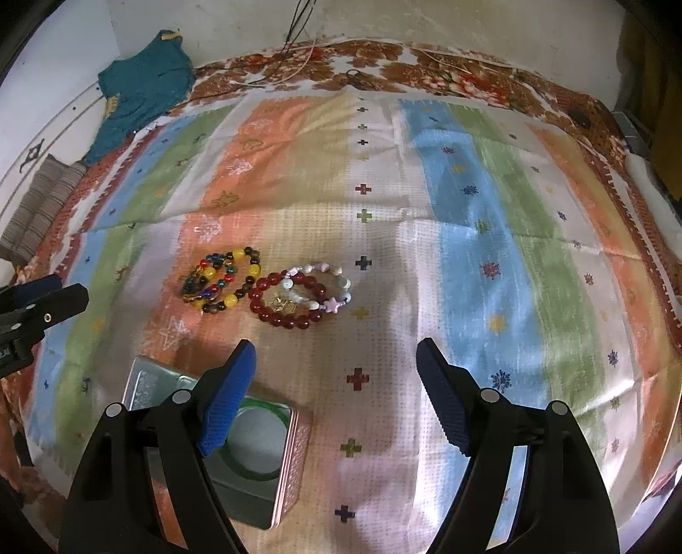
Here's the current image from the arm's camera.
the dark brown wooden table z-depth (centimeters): can't see any dark brown wooden table
the surface at (x=323, y=80)–the surface at (x=429, y=289) distance (centimeters): 60
